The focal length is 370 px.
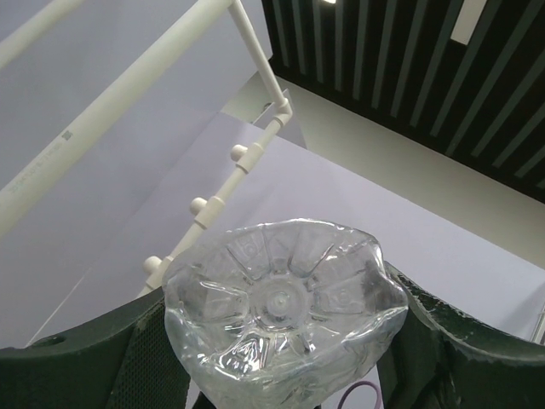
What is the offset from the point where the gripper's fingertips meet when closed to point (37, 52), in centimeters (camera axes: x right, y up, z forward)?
(-41.1, 28.8, 53.0)

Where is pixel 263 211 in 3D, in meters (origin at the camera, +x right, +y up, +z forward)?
(-0.021, -0.020, 0.988)

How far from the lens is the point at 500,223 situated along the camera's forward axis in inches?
90.60

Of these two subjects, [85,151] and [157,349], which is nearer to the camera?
[157,349]

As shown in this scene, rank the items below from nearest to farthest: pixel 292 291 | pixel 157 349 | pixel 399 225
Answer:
1. pixel 157 349
2. pixel 292 291
3. pixel 399 225

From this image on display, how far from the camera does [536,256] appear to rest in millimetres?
2180

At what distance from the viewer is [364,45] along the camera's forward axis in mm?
2205

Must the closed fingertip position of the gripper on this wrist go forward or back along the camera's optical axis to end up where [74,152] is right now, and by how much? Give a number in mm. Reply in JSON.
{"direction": "forward", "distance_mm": 210}

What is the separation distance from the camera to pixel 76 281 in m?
1.02

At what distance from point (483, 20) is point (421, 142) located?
110.5 cm

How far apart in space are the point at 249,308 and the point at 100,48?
80.2cm

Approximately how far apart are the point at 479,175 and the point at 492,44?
1056 millimetres

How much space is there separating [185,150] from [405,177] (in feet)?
6.17

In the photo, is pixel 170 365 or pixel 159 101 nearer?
pixel 170 365

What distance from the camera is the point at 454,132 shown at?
231.7 cm

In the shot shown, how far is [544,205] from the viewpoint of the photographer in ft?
7.51

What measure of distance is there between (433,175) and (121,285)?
2213 millimetres

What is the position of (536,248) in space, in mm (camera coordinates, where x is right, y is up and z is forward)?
(1729, -287, 2198)

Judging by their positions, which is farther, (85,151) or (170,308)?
(85,151)

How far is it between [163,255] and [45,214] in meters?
0.28

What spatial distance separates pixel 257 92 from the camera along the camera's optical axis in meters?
2.85

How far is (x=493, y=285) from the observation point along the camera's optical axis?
2.622 ft

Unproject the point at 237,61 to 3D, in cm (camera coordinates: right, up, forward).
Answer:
(-10.2, 42.7, 111.6)

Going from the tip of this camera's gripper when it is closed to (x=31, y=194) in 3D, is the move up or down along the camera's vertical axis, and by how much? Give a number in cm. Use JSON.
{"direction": "up", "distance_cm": 3.4}

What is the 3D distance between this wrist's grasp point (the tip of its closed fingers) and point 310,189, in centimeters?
84.4

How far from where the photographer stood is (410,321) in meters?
0.09

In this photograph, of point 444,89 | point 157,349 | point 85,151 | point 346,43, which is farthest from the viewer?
point 346,43
